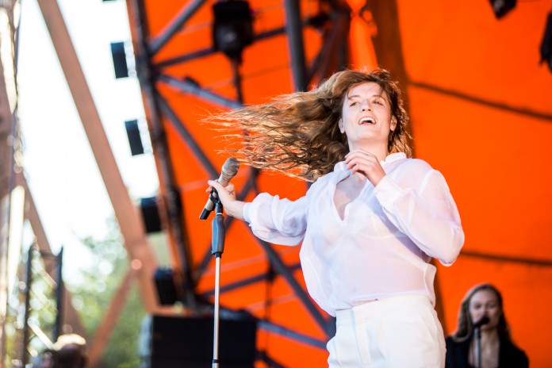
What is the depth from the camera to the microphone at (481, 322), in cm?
800.8
